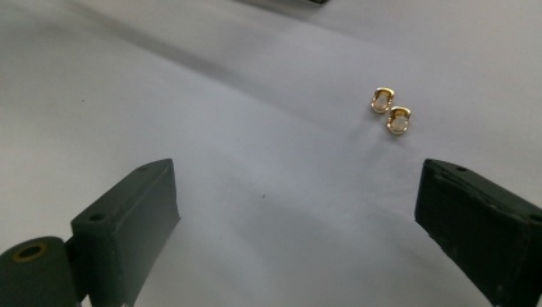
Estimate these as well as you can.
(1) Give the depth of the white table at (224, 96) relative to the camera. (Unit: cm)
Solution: Close to 15.9 centimeters.
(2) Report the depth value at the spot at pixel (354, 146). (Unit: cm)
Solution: Looks like 13.4 centimeters.
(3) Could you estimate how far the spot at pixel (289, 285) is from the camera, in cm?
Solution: Close to 10.7 centimeters.
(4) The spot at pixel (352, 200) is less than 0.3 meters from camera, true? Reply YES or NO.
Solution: YES.
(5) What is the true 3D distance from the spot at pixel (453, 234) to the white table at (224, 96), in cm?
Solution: approx 12.6 centimeters
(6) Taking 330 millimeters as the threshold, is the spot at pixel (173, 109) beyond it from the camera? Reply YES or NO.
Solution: NO.
